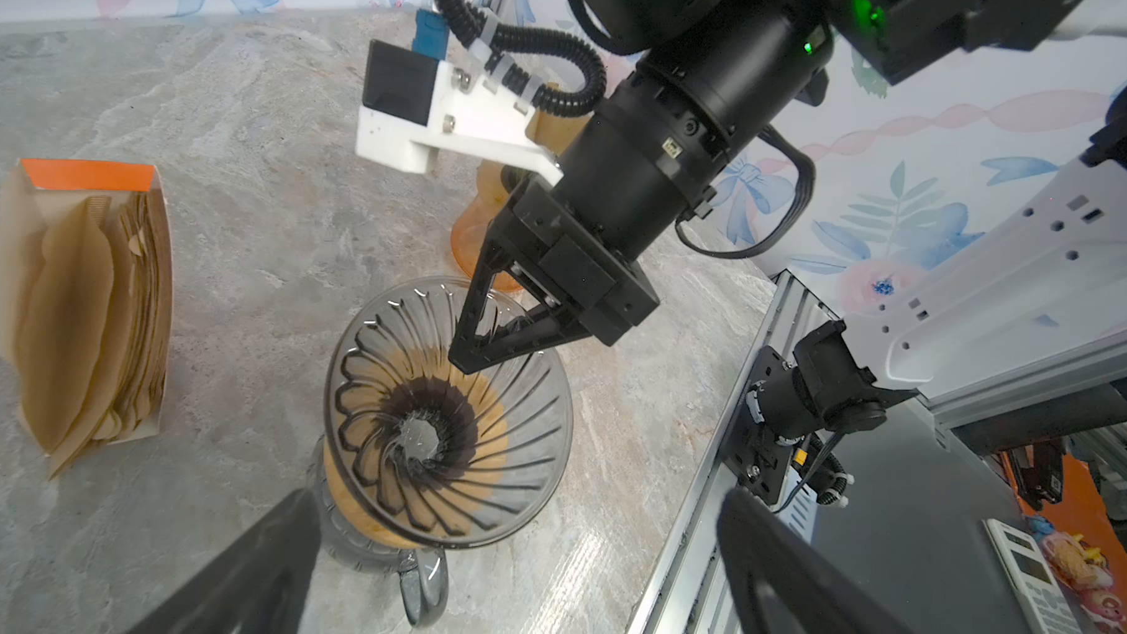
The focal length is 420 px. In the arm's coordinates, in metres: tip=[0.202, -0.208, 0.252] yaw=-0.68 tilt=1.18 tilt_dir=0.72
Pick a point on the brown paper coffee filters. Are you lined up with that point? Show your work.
Brown paper coffee filters: at (84, 308)
Spot straight below the gripper: (378, 593)
Offset right in the picture ≈ -0.191 m
Offset up in the picture ≈ 0.114 m
Picture right, in the arm's axes = (cos(yaw), sin(yaw)) = (cos(-0.68), sin(-0.68)) = (0.778, -0.629)
Picture up, in the arm's axes = (-sin(yaw), cos(yaw)) = (0.629, 0.778)
Move = offset right · picture right + offset up · picture up = -0.191 · (0.778, -0.629) + 0.114 · (0.629, 0.778) = (-0.077, 0.209) m
Target = tip + move = (0.202, -0.208) + (-0.077, 0.209) = (0.125, 0.001) m
Distance to move = √((-0.077)² + 0.209²) = 0.223 m
Lined up (within 0.02 m)? 0.223 ≥ 0.02, so no
